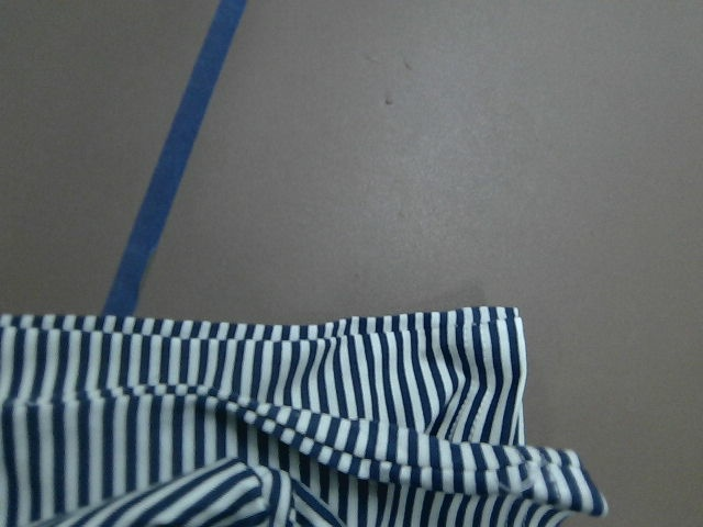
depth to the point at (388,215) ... 20.7cm
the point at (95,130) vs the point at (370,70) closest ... the point at (95,130)
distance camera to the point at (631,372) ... 22.0cm
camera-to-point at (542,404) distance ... 20.6cm
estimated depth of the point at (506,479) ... 18.2cm
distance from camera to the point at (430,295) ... 20.4cm
